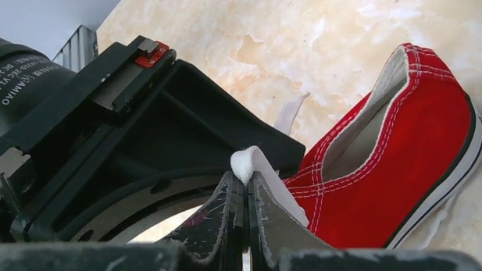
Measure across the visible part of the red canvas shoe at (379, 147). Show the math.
Actual span ≈ 7.6 cm
Opposite edges: (343, 117), (444, 202)
Span in pixels = √((444 − 343)² + (202 − 117)²) = 132 px
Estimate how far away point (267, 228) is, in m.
0.09
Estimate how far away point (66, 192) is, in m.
0.11
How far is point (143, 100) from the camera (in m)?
0.14
